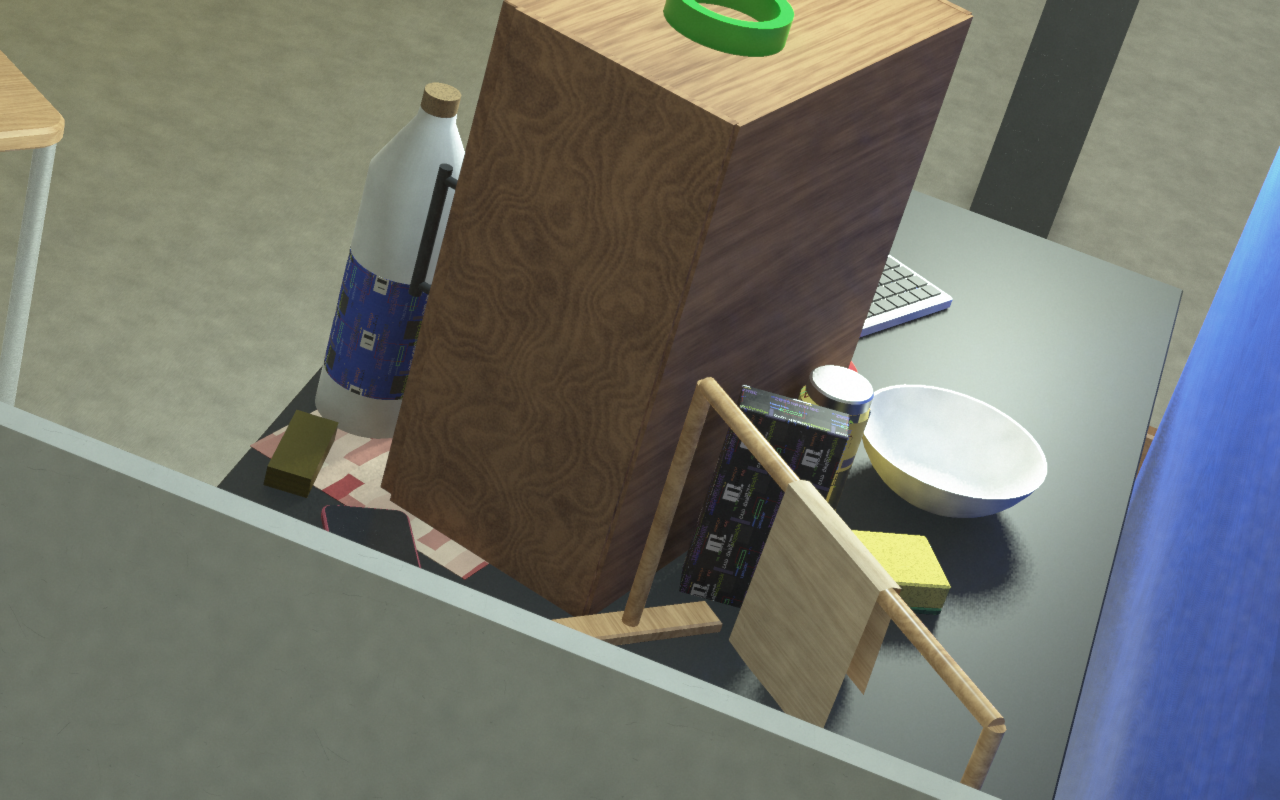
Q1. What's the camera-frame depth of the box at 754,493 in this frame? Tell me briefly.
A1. 2.14 m or so.

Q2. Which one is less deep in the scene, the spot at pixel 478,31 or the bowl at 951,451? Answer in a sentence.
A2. The nearer one is the bowl at 951,451.

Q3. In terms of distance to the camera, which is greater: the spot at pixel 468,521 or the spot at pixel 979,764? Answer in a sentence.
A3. The spot at pixel 468,521 is farther.

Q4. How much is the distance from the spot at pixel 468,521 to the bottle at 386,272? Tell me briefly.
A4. Around 0.22 m, point to point.

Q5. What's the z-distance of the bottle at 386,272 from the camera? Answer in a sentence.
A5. The bottle at 386,272 sits about 2.18 m away.

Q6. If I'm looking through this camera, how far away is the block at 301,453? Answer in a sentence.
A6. It's 2.18 m away.

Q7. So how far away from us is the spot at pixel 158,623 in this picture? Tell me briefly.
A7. Estimated at 1.49 m.

